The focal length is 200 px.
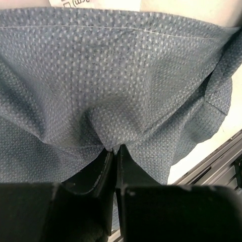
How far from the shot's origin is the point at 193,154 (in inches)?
12.47

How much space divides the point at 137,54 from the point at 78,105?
0.156 feet

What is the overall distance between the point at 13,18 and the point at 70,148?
0.305 feet

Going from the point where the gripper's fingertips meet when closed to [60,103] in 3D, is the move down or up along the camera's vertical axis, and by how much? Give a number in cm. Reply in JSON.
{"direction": "up", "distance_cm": 2.9}

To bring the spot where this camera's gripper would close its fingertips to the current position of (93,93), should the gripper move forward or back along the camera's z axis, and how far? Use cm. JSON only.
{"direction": "back", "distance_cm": 3.0}

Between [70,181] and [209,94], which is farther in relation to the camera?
[209,94]

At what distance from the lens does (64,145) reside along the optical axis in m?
0.15

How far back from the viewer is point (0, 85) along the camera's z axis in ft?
0.45

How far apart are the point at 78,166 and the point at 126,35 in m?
0.11

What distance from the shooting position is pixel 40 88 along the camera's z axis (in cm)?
12.9

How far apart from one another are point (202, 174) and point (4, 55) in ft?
1.11

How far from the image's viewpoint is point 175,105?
0.18 m

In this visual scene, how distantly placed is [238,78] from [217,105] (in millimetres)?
191

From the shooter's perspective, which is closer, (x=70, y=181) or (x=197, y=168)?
(x=70, y=181)

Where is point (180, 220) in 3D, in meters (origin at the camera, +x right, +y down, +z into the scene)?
(0.009, 0.015, 0.030)

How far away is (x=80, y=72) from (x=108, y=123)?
3.8 cm

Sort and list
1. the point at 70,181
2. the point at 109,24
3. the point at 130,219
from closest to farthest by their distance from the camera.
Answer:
the point at 130,219 < the point at 70,181 < the point at 109,24

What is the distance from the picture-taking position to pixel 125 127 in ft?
0.45

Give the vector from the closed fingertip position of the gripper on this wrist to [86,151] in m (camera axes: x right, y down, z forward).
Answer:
(-0.025, 0.006, 0.009)

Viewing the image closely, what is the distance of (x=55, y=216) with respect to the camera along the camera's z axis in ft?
0.10

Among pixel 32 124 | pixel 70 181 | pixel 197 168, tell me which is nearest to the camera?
pixel 70 181

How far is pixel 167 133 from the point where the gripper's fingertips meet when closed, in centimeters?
6.0

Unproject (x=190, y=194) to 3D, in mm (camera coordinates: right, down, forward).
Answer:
(11, 12, 32)

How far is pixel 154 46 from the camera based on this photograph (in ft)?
0.40

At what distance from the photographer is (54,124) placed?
141 mm

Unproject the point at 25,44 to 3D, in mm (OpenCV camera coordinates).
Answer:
(-53, -43, 111)

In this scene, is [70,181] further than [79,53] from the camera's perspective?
No
